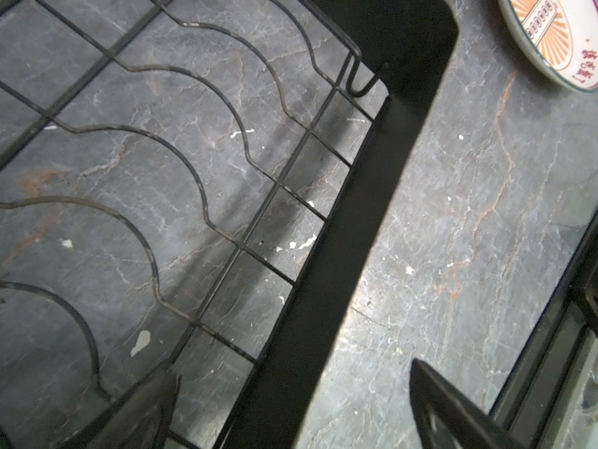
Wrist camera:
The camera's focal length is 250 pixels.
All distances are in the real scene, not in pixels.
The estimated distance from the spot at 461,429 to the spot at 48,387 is 15.3cm.
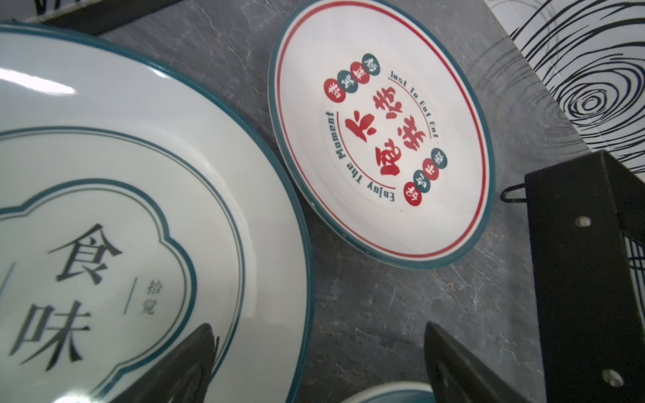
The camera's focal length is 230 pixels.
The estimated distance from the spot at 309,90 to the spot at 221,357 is 16.0cm.
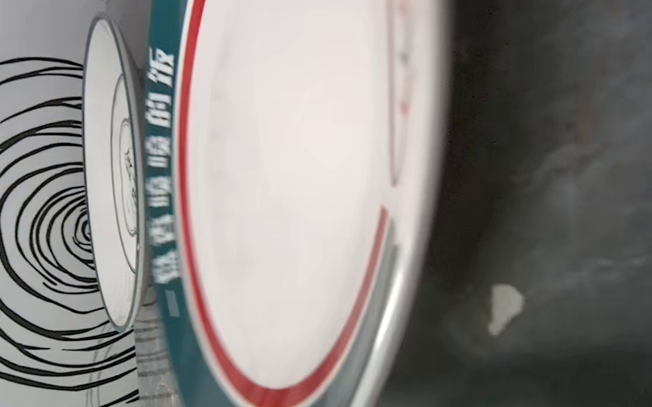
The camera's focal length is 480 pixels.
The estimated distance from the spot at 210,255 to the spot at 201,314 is 2.4cm.
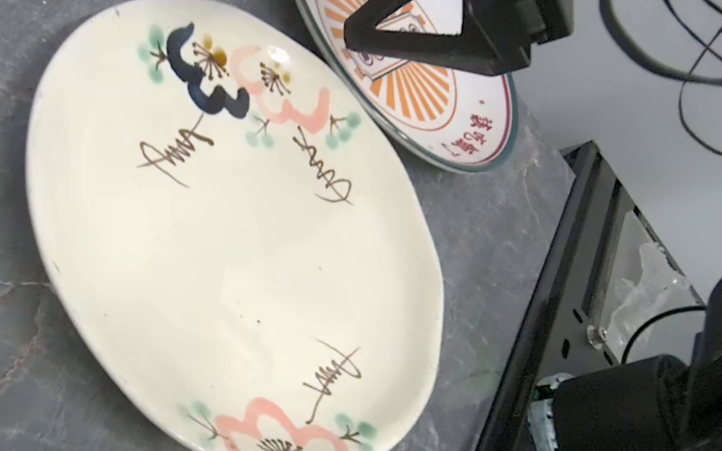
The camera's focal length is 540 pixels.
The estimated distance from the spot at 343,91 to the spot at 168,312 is 15.6cm.
